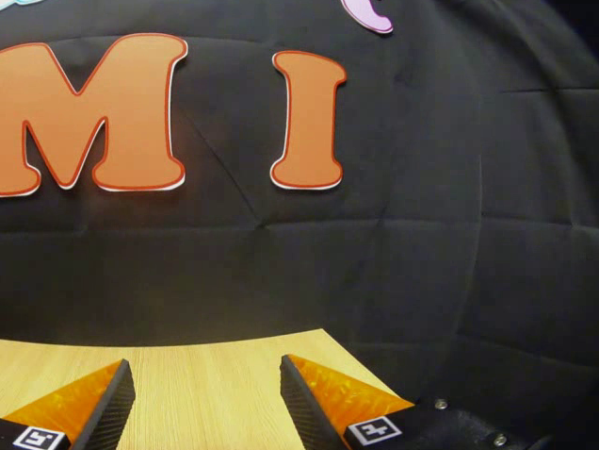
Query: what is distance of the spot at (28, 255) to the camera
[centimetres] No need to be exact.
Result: 38 cm
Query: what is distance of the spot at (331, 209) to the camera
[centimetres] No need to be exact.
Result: 67 cm
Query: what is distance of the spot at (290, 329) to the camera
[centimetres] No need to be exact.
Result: 71 cm
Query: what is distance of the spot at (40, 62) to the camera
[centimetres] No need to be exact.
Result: 31 cm
